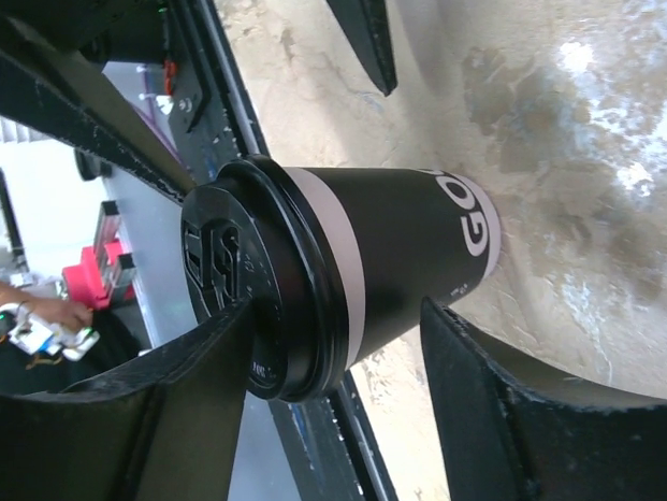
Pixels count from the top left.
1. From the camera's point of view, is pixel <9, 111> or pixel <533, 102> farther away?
Pixel <533, 102>.
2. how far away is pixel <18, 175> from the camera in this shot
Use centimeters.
199.8 cm.
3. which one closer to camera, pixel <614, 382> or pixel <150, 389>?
Pixel <150, 389>.
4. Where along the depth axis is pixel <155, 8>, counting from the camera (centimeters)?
40.5 cm.
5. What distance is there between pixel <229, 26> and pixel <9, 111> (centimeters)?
28.1 cm.
